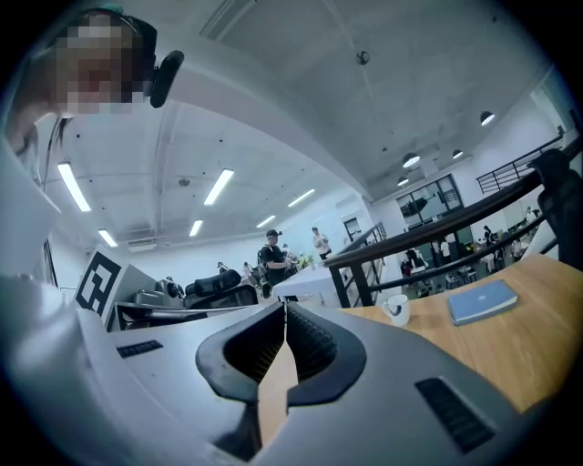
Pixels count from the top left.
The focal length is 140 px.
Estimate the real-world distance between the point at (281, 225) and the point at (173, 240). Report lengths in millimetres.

Around 4198mm.

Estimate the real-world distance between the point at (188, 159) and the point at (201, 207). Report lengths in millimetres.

Around 1928mm.

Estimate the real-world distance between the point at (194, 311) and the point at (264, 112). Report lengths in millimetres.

Around 1243mm.

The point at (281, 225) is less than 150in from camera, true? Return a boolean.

False

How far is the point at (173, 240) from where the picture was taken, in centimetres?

The point at (173, 240) sits about 404.5cm away.

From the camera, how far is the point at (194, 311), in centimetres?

About 8.8cm from the camera.

